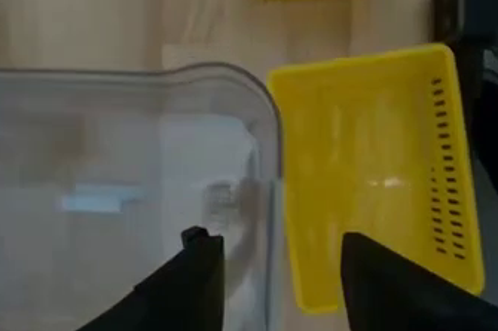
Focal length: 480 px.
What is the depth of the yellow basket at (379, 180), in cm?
33.7
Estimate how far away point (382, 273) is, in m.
0.08
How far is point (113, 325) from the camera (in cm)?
6.4
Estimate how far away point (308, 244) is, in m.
0.37
